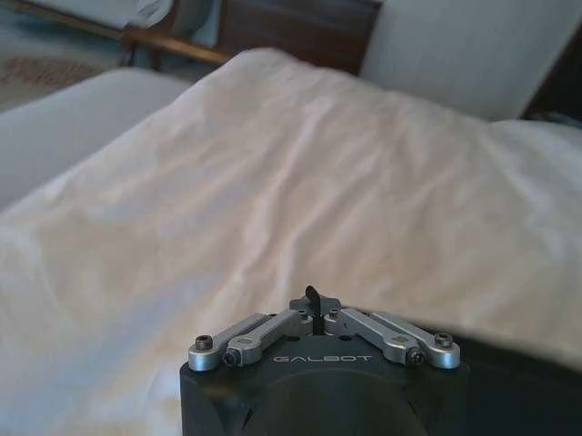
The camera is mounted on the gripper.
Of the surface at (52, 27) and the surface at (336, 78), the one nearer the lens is the surface at (336, 78).
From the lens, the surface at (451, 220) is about 2.1 feet away.
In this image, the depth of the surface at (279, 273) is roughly 1.4 feet.
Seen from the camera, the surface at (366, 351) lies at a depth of 0.5 feet.
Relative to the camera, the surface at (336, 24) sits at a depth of 8.4 feet.
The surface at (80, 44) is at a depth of 9.1 feet.
